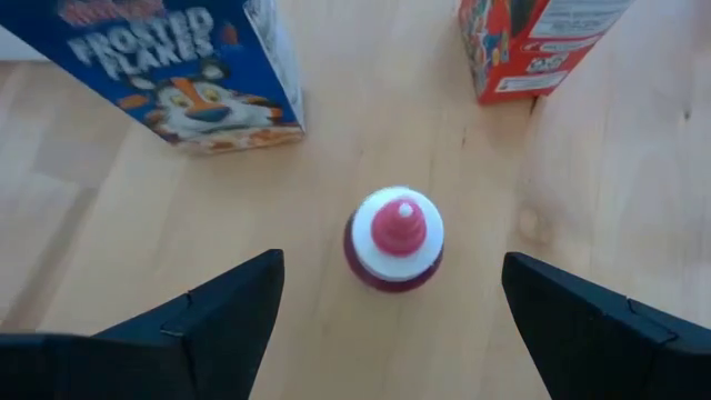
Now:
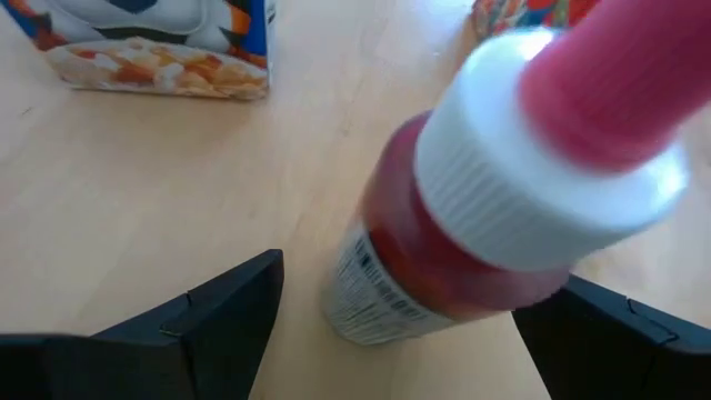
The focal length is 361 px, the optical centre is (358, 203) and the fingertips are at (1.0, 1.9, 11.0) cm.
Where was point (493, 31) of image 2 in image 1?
[472, 40]
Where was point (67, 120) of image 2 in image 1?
[191, 177]
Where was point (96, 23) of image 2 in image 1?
[198, 130]
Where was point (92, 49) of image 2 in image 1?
[198, 140]
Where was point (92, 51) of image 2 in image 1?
[198, 141]
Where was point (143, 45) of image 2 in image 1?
[224, 133]
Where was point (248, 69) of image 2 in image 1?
[287, 130]
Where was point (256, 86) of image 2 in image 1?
[295, 135]
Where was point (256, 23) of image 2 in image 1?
[285, 110]
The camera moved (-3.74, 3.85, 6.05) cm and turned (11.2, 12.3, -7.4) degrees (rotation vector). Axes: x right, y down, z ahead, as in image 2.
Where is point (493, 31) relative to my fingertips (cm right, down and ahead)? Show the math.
Match in image 1: (472, 40)
Lens distortion: small
Without the rotation = (472, 40) rotated by (-11.2, -12.3, 7.4) degrees = (400, 134)
Shift in y = 134 − 31 = 103 px
Pixels from centre = 134 − 203 = -69 px
Depth = (focal length × move down − pixels from centre × move ahead) ÷ shift = (361 × 3.85 − (-69) × 6.05) ÷ 103 = (1389.85 − (-417.45)) ÷ 103 = 1807.3 ÷ 103 = 17.5 cm
Right of the camera ≈ 6.7 cm
Down from the camera ≈ -8.5 cm
From the fingertips = (right, down, depth) − fingertips = (6.7, -8.5, 17.5) − (1.0, 1.9, 11.0) = (5.7, -10.4, 6.5) cm
Would the fingertips close on that exact spot? no
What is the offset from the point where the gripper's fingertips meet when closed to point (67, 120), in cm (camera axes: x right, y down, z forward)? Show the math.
Match in image 1: (191, 177)
Lens distortion: small
Without the rotation = (191, 177) rotated by (-11.2, -12.3, 7.4) degrees = (86, 219)
Shift in y = 219 − 120 = 99 px
Pixels from centre = 219 − 203 = 16 px
Depth = (focal length × move down − pixels from centre × move ahead) ÷ shift = (361 × 3.85 − 16 × 6.05) ÷ 99 = (1389.85 − 96.8) ÷ 99 = 1293.05 ÷ 99 = 13.1 cm
Right of the camera ≈ -10.8 cm
Down from the camera ≈ -3.0 cm
From the fingertips = (right, down, depth) − fingertips = (-10.8, -3.0, 13.1) − (1.0, 1.9, 11.0) = (-11.8, -4.9, 2.1) cm
Would the fingertips close on that exact spot? no
